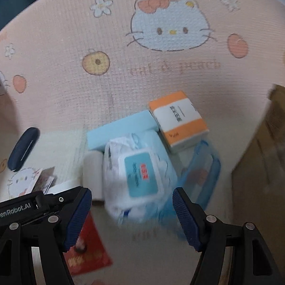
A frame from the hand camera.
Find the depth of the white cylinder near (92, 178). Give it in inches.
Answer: 10.0 in.
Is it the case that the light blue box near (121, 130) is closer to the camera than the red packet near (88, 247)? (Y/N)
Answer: N.
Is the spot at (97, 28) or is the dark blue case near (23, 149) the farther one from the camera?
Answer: The dark blue case near (23, 149).
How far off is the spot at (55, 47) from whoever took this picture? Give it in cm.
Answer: 27.0 cm.
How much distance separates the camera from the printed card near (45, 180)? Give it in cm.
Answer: 27.7 cm.
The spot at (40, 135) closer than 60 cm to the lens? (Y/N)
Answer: Y.
